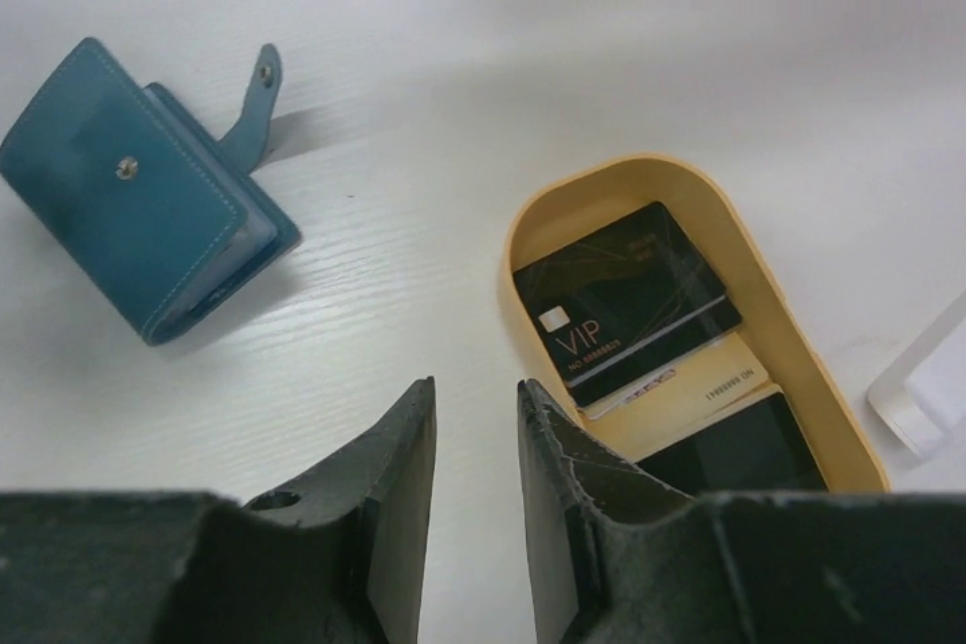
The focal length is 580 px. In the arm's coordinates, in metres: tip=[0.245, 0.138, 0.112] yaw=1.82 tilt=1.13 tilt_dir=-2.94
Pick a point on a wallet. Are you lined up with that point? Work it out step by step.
Wallet: at (138, 188)
Where the gripper would land, going straight down: (452, 419)
Error right in the image ≈ -0.123 m
Error up in the image ≈ 0.083 m
Image right, in the arm's axes = (cos(yaw), sin(yaw)) = (cos(1.82), sin(1.82)) = (-0.247, 0.969)
Image up, in the arm's axes = (-sin(yaw), cos(yaw)) = (-0.969, -0.247)
Move = error right × image right + error up × image up = -0.123 × (-0.247, 0.969) + 0.083 × (-0.969, -0.247) = (-0.050, -0.140) m
Goal = tip + move = (0.245, 0.138) + (-0.050, -0.140) = (0.195, -0.002) m
Length of the move = √((-0.050)² + (-0.140)²) = 0.149 m
Lined up (within 0.02 m)? 0.149 ≥ 0.02, so no
